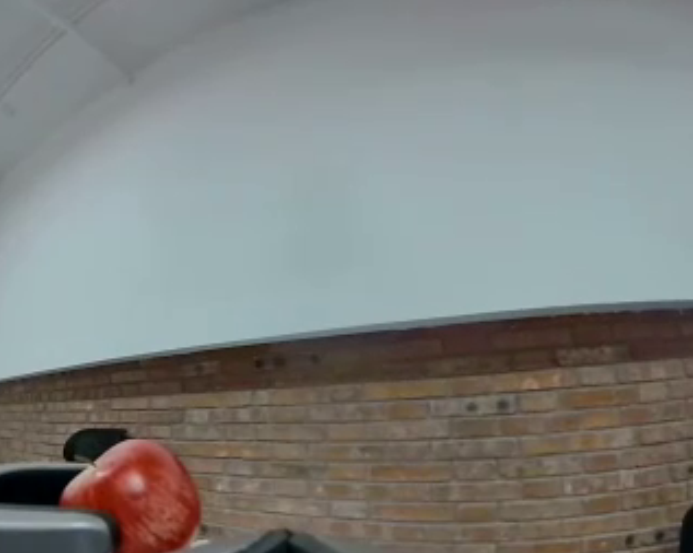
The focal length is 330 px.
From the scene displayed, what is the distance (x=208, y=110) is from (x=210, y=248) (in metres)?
0.661

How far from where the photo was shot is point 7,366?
1202 mm

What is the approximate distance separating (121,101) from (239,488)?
2.017 metres

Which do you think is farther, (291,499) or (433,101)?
(433,101)

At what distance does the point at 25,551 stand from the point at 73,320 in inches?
57.34

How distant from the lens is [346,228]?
945 mm

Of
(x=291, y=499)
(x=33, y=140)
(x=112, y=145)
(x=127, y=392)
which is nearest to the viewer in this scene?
(x=291, y=499)

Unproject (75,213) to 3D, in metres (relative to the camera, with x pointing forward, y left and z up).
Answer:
(1.357, 1.288, 0.393)

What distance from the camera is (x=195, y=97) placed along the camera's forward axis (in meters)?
1.361

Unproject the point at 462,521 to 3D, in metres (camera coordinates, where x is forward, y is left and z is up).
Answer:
(0.709, -0.337, -0.629)

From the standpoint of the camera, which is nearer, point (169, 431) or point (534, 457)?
point (534, 457)

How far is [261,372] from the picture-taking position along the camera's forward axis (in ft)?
3.274

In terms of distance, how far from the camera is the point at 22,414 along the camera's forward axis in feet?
4.107

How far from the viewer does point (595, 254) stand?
0.774 meters

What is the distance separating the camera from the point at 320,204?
0.994 meters

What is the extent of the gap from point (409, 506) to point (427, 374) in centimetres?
37.2

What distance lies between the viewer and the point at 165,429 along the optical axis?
39.54 inches

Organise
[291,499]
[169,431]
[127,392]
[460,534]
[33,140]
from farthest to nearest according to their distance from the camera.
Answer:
[33,140]
[127,392]
[169,431]
[291,499]
[460,534]

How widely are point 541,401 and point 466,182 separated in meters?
0.616

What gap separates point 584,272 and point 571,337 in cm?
19.2

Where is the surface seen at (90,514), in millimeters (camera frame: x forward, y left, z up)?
(97, 117, -102)

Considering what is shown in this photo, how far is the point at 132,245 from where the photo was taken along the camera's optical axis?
1.148 meters

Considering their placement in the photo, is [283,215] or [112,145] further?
[112,145]
